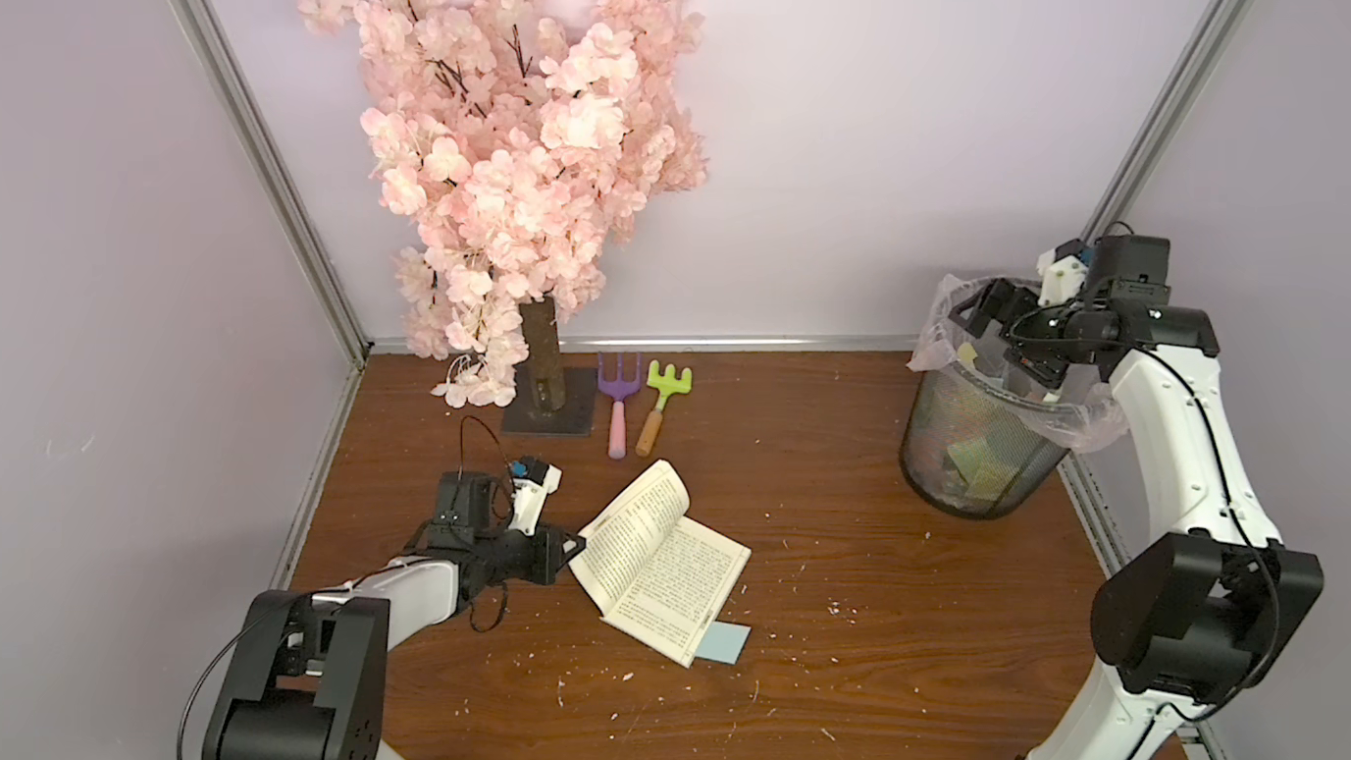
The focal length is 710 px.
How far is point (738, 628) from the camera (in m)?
0.890
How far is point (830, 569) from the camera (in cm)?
96.3
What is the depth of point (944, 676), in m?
0.872
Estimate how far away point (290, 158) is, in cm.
101.1
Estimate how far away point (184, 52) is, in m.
0.851
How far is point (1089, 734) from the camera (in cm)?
58.0
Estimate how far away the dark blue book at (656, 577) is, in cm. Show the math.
Edges: (603, 623), (710, 531)
Physical size: about 19.2 cm
Apparent size = sqrt((710 - 603)^2 + (623 - 531)^2) = 141 px
Distance = focal length * physical size / apparent size = 710 * 19.2 / 141 = 96.7 cm
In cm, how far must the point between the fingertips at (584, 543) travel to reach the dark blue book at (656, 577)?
10.9
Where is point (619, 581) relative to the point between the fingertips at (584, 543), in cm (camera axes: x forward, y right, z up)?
-2.2, 4.7, -4.5
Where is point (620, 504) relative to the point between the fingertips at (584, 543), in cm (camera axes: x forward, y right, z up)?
1.6, 4.7, 4.9
